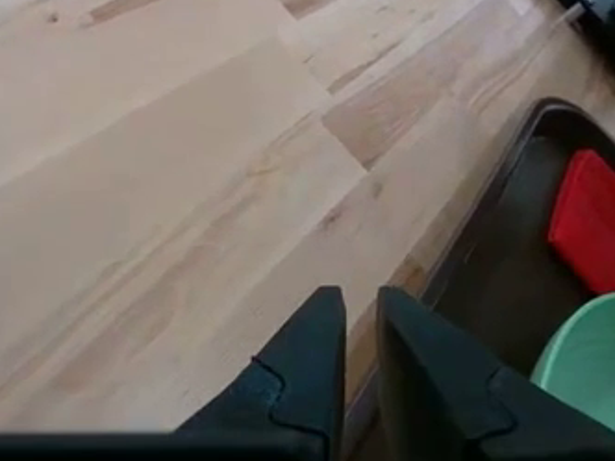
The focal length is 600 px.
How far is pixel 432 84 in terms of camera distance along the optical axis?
1.273ft

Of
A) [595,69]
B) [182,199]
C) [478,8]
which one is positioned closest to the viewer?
[182,199]

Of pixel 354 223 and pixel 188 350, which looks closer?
pixel 188 350

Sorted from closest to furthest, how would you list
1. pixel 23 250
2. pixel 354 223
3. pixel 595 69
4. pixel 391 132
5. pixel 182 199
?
pixel 23 250
pixel 182 199
pixel 354 223
pixel 391 132
pixel 595 69

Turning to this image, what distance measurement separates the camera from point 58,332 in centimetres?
20.4

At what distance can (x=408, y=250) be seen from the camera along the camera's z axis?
30.8 centimetres

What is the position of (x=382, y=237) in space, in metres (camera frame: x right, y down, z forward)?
(0.038, 0.004, 0.303)

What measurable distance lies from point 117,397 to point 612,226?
0.347 metres

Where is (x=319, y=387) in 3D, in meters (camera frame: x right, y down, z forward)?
(0.001, 0.018, 0.069)

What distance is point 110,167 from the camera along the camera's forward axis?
0.240m

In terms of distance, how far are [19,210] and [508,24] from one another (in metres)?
0.413

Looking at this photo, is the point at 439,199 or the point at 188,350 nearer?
the point at 188,350

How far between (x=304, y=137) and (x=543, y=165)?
19.6 centimetres

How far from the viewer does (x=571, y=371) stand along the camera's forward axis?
29.9 centimetres

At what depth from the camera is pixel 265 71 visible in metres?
0.311

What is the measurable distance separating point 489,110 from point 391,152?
0.382 feet

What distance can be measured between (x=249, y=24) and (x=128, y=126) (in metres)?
0.105

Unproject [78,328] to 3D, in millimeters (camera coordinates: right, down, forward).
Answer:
(-79, 34, 207)

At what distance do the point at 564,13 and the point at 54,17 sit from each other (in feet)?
1.565

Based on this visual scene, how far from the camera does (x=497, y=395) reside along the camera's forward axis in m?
0.067

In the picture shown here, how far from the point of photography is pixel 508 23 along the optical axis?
0.487 metres

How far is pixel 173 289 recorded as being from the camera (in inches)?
9.12

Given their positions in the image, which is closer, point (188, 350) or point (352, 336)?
point (188, 350)
